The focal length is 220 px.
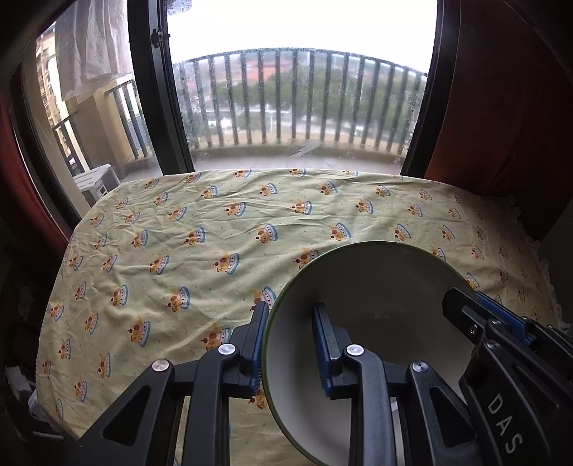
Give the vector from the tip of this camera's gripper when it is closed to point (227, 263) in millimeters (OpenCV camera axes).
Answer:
(-89, -17, 181)

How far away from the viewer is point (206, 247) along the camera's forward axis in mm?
328

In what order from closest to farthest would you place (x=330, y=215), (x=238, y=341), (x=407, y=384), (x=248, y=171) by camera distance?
(x=407, y=384), (x=238, y=341), (x=330, y=215), (x=248, y=171)

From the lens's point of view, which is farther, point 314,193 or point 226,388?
point 314,193

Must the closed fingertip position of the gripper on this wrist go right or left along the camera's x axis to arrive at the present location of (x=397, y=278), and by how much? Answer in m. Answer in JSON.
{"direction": "right", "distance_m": 0.066}

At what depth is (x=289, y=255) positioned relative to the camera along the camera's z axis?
1.049ft

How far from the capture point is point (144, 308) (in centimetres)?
25.9

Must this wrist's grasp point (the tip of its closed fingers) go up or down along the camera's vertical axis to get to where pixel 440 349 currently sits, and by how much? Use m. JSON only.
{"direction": "down", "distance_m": 0.028}

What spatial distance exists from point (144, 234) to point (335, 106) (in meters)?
0.559

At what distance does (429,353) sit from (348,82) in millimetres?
609

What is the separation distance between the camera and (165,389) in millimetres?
53

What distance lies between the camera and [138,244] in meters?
0.330

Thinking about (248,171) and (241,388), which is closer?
(241,388)

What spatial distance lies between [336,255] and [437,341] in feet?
0.290

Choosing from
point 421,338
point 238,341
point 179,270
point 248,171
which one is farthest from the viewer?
point 248,171

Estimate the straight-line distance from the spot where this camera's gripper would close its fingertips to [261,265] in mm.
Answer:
184

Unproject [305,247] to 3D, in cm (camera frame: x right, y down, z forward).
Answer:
(2.5, -0.6, 33.0)

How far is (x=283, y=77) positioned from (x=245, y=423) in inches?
27.02

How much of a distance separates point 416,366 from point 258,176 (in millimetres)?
440

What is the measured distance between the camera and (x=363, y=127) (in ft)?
1.783

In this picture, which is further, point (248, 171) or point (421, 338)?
point (248, 171)

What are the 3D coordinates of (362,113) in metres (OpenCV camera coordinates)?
(0.207, -0.387, 0.509)

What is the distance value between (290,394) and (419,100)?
28.39 inches

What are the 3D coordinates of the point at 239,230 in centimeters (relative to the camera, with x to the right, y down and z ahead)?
(-8.0, -3.3, 35.3)

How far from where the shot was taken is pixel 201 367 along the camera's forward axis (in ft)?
0.214

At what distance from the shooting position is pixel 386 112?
49.4 centimetres

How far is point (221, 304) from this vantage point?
27.1 centimetres
